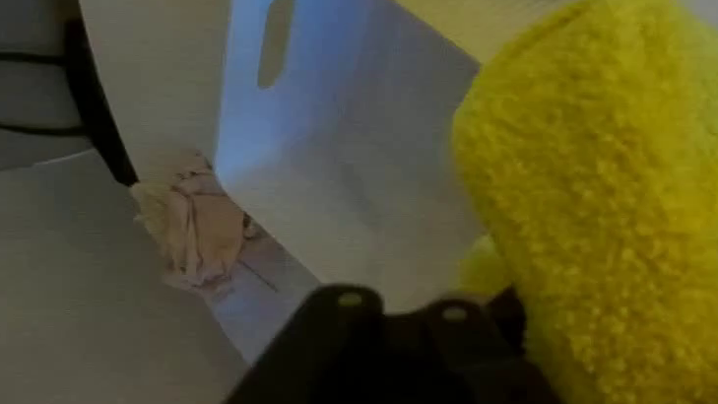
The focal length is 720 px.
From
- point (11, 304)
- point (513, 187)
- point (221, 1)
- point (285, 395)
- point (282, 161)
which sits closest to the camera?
point (285, 395)

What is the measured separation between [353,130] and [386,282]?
16.1cm

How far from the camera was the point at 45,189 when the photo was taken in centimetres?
247.2

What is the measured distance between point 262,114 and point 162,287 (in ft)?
5.801

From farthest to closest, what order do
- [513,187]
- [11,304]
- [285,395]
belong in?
[11,304], [513,187], [285,395]

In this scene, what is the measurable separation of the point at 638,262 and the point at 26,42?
1.333 meters

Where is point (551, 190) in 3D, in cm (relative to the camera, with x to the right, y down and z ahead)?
(3.5, -0.2, 12.7)

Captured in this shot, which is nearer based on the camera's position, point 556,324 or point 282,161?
point 556,324

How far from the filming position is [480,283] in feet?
0.457

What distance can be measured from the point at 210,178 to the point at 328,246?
1.209ft

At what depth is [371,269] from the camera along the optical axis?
2.252 feet

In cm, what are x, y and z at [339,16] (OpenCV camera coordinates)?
(-1.6, -16.1, 62.5)

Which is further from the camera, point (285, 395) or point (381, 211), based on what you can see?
point (381, 211)

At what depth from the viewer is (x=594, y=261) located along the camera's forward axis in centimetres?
12.1

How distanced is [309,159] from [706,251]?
604mm

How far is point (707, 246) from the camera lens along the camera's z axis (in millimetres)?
120

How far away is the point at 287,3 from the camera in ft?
1.916

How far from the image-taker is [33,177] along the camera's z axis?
8.181 ft

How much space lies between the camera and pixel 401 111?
690mm

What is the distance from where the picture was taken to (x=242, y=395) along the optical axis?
4.17 inches

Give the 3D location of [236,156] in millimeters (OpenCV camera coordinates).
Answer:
(-110, -42, 674)

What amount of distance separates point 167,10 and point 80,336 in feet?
4.950
